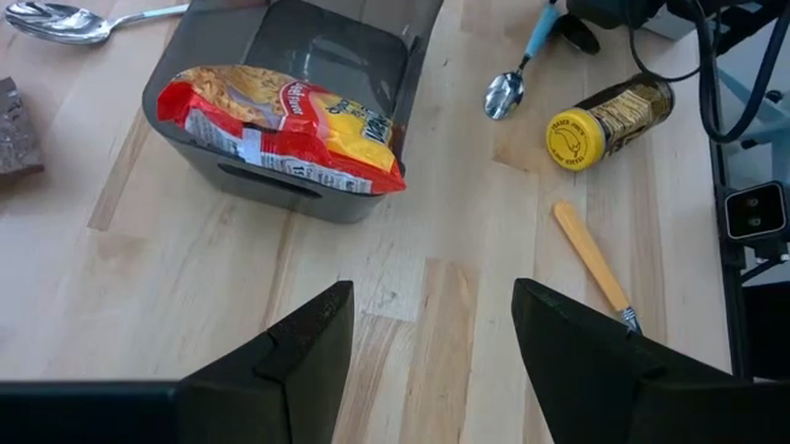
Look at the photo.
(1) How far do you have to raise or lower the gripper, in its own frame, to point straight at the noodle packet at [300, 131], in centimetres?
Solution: up by 3.4
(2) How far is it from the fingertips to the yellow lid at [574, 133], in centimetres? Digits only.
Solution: 25.7
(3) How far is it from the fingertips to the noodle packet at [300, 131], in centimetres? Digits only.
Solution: 10.9
